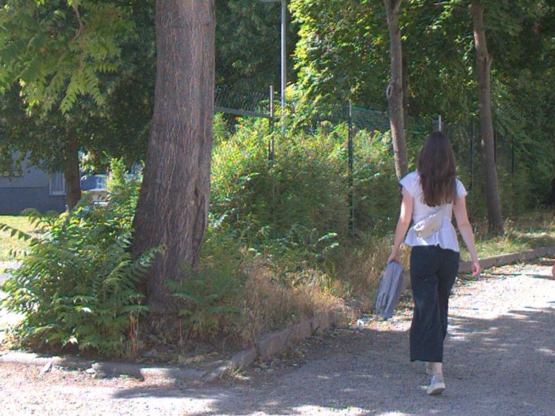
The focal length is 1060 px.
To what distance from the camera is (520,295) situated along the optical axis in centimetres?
1170

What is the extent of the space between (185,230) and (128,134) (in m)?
15.9

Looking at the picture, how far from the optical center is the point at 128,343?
25.2 feet

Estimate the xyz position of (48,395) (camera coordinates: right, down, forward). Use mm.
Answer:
(-1534, 1196, 7120)

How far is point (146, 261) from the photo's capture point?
7.90 metres

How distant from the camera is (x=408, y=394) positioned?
277 inches

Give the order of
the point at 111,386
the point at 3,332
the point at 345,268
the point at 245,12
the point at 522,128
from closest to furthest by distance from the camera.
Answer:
the point at 111,386, the point at 3,332, the point at 345,268, the point at 245,12, the point at 522,128

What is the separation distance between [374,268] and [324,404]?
5.39 m

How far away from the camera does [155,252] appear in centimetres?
789

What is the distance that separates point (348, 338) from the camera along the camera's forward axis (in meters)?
8.92

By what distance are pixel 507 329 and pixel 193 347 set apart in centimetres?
310

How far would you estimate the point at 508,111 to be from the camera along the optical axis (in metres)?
28.5

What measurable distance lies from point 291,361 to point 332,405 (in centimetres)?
115

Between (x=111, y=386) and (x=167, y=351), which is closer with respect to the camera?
(x=111, y=386)

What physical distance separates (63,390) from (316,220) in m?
6.00

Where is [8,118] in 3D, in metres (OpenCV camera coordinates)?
(-5.87, -1.87, 23.00)

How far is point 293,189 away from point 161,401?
13.3 ft

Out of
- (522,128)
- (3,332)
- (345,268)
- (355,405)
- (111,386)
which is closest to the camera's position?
(355,405)

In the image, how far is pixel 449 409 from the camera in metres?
6.62

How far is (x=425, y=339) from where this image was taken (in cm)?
701

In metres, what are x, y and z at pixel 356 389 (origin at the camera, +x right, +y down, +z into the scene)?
(0.53, 1.16, 7.20)

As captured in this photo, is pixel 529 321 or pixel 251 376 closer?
pixel 251 376

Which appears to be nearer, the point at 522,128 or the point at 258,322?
the point at 258,322
